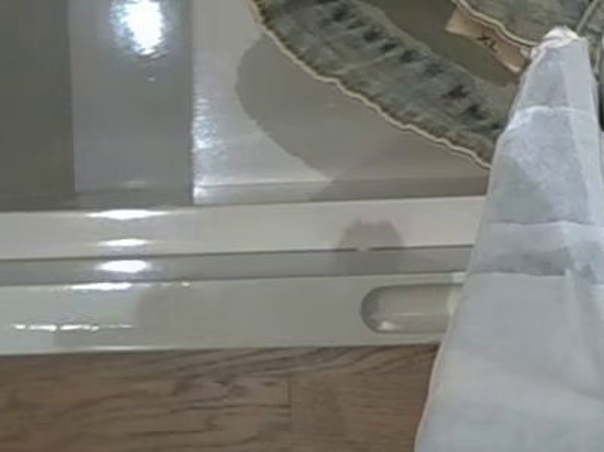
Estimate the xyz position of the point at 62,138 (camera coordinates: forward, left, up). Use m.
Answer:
(0.454, 0.101, 0.040)

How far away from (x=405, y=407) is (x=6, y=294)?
0.58 meters

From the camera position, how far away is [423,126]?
0.29 metres

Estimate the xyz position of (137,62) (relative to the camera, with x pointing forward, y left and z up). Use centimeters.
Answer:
(45.5, 7.0, 7.5)

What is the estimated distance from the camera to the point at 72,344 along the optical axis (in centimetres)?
25.8

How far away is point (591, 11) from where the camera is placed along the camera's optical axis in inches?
11.38

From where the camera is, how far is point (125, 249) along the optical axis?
30.7cm

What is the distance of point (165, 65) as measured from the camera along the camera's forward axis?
1.482 feet

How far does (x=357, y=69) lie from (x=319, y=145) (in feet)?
0.44

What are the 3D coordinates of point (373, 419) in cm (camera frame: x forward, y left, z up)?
(81.6, -6.4, -15.6)

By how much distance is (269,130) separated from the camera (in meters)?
0.44

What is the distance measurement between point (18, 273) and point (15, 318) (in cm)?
3.0

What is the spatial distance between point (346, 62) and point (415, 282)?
9.7cm

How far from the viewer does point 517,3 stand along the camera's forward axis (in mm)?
290

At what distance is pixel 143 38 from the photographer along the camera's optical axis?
453 millimetres

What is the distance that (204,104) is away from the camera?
44.9 cm
